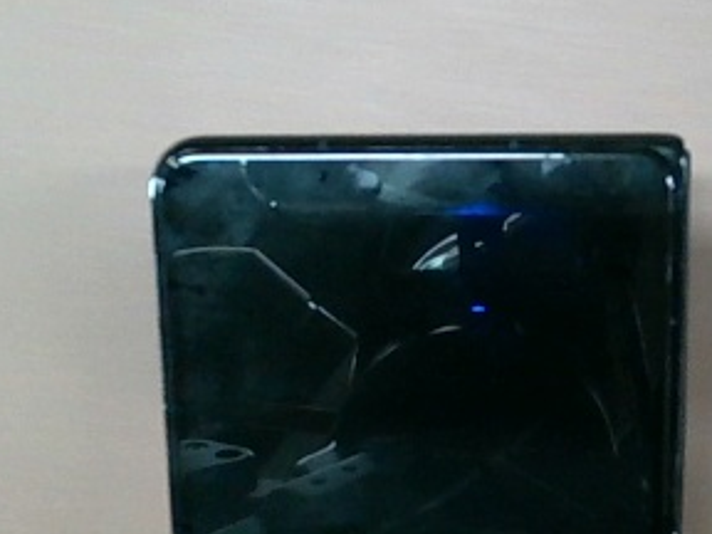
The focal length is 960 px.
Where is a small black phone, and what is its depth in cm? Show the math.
Location: (421, 334)
Edges: (174, 512), (678, 512)
Apparent size = 678 - 174 = 504 px
Actual size ~ 6.8 cm
Distance = focal length * actual size / apparent size = 960 * 6.8 / 504 = 13.0 cm
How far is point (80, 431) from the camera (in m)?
0.184
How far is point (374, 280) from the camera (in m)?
0.122
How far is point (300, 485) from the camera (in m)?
0.127
